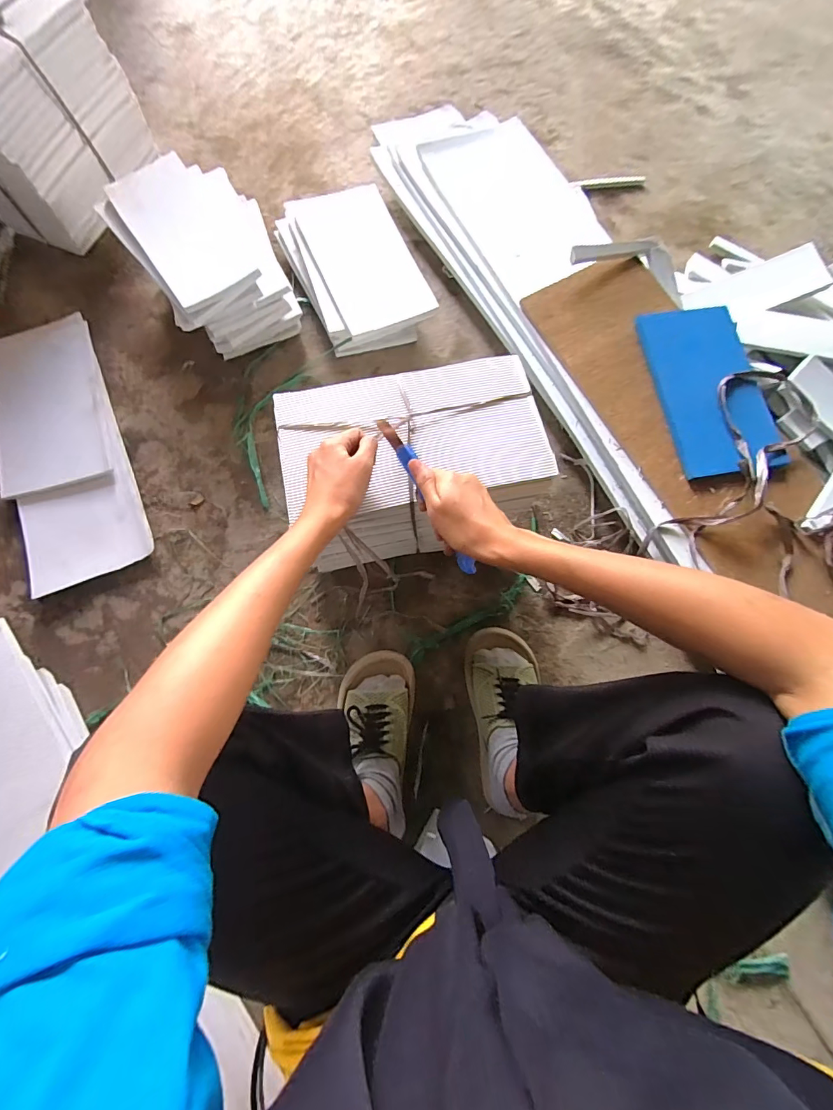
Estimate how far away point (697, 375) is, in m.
0.642
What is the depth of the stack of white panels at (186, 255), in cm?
72.4
